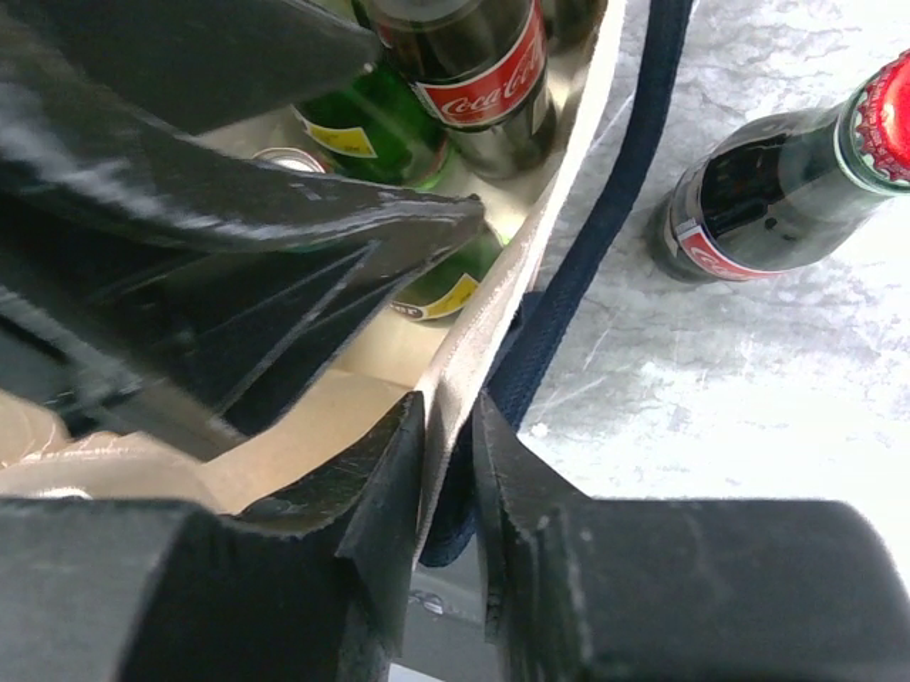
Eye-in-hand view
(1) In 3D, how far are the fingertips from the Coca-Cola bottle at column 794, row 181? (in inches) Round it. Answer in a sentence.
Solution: Measured from the fingertips, the Coca-Cola bottle at column 794, row 181 is 4 inches away.
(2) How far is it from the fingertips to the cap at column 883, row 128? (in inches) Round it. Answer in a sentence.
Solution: Measured at the fingertips, my distance to the cap at column 883, row 128 is 4 inches.
